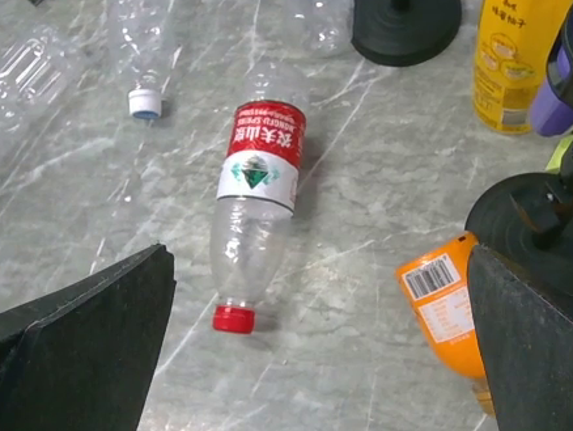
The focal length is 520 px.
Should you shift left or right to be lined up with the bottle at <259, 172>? left
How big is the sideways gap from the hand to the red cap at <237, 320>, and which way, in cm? 7.2 cm left
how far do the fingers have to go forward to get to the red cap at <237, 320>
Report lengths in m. 0.091 m
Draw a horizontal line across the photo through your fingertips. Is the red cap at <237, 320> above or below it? below
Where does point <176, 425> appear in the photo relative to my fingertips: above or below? below
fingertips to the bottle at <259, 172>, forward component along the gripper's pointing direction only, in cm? 18.9 cm
